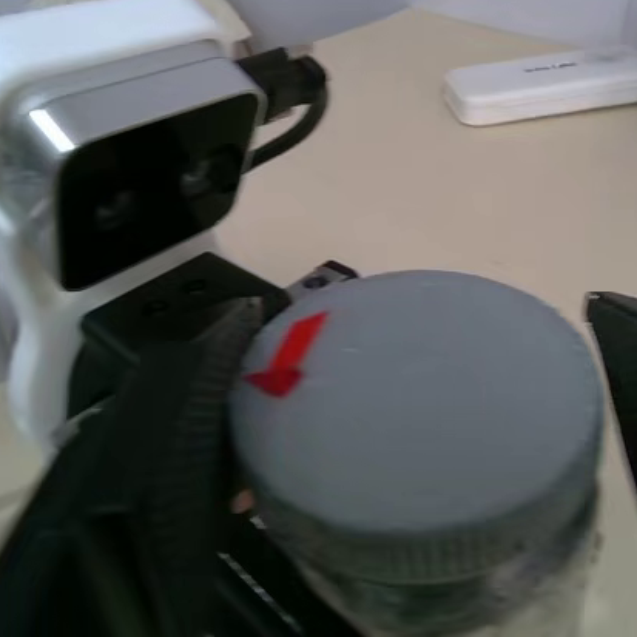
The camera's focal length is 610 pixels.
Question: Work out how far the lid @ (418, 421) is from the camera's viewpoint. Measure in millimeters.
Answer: Its depth is about 77mm.

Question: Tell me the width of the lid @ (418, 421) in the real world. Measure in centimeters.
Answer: Somewhere near 4.7cm.

